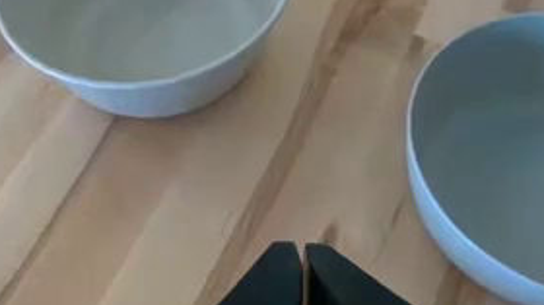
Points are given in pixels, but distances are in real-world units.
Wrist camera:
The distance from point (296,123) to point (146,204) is 10.1 cm.
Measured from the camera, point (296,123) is 38.0 cm away.
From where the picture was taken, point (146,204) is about 35.3 cm away.
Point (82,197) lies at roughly 35.6 cm from the camera.
